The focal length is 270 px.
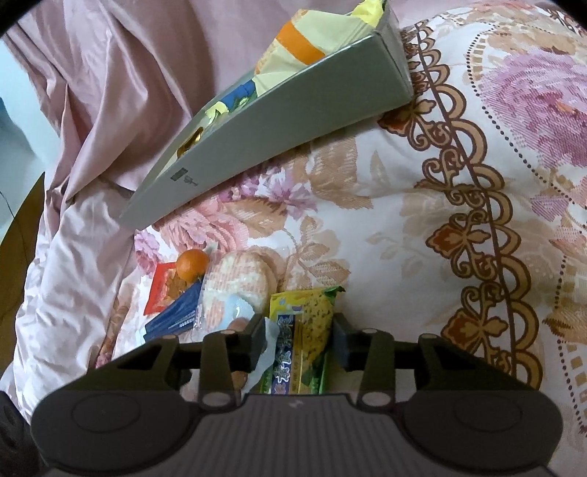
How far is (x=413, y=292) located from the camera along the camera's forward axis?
13.7cm

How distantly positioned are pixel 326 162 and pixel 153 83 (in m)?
0.42

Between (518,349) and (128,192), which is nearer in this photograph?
(518,349)

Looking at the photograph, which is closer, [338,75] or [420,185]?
[338,75]

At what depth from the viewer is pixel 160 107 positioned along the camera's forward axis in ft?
1.31

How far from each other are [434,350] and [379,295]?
0.257 ft

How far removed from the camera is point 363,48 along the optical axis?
0.09 m

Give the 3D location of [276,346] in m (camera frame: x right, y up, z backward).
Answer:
(-0.012, -0.051, -0.144)

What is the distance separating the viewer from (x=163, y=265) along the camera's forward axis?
0.36m

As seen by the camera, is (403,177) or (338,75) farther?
(403,177)

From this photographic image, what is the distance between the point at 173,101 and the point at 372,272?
47.3 centimetres

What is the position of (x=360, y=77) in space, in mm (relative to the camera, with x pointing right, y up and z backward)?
(28, 79, -100)

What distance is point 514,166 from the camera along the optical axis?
0.09 metres

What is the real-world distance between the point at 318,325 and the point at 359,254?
0.204 ft

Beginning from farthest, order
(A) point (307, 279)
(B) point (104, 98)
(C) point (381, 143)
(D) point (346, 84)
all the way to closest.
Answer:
1. (B) point (104, 98)
2. (A) point (307, 279)
3. (C) point (381, 143)
4. (D) point (346, 84)

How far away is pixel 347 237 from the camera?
184 millimetres

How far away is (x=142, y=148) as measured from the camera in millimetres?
432

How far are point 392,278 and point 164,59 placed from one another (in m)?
0.48

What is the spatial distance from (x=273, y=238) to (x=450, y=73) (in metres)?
0.18

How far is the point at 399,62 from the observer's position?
3.74 inches

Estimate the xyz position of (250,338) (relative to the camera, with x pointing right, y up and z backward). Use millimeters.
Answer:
(-18, -31, -97)

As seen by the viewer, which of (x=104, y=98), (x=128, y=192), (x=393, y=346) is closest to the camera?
(x=393, y=346)

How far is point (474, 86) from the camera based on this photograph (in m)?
0.10
